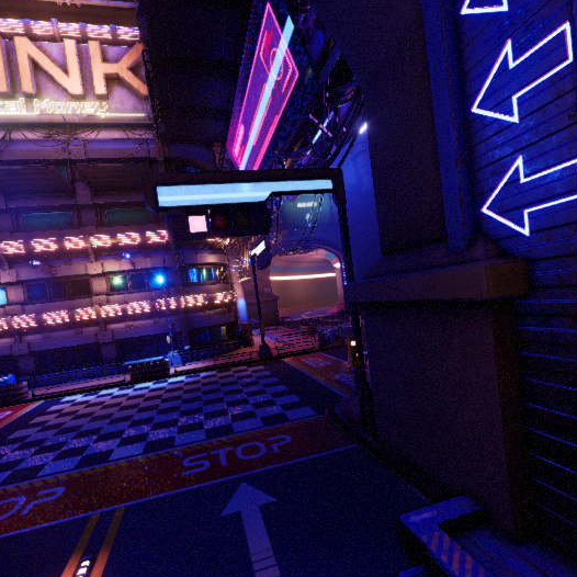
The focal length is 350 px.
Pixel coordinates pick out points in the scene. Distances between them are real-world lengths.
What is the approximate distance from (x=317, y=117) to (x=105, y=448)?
14.5 m

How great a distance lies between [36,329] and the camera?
23021mm

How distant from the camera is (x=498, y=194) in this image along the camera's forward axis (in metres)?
4.97

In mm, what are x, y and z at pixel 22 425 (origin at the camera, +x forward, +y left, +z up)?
(14725, 11342, -5876)

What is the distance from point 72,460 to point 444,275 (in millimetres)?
11373

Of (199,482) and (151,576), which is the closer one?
(151,576)

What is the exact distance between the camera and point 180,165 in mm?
26727

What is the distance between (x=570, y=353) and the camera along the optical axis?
415 cm

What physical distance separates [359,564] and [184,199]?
27.4 feet

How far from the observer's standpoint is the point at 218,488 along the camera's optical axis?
7527 mm

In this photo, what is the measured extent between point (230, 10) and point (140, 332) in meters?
19.1

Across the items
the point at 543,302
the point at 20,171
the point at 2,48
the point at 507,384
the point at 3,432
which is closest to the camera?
the point at 543,302

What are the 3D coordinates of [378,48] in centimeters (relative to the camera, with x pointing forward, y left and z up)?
(734, -182, 477)

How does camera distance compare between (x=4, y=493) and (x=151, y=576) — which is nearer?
(x=151, y=576)

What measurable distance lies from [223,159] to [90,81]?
32.0 ft

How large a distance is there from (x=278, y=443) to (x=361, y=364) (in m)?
3.23

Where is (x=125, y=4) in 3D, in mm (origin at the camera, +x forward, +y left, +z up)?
(23842, 10452, 18117)

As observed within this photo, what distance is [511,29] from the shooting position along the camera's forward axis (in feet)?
15.1

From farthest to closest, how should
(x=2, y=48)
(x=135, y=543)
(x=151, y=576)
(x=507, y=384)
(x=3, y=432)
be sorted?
(x=2, y=48) → (x=3, y=432) → (x=135, y=543) → (x=151, y=576) → (x=507, y=384)

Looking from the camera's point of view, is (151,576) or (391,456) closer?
(151,576)

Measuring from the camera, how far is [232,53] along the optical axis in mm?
17392

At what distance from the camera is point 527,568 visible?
425 centimetres

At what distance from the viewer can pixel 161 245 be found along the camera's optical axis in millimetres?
25224
